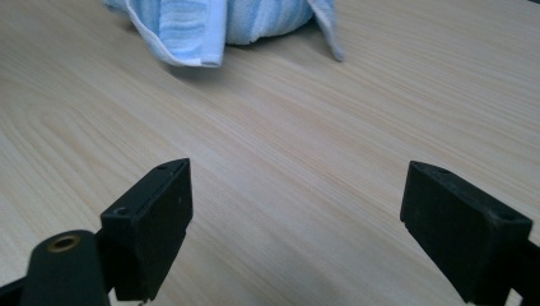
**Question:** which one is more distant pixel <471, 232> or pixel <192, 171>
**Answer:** pixel <192, 171>

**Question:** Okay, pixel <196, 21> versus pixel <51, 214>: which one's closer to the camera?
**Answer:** pixel <51, 214>

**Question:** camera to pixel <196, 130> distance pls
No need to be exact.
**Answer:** ~18 centimetres

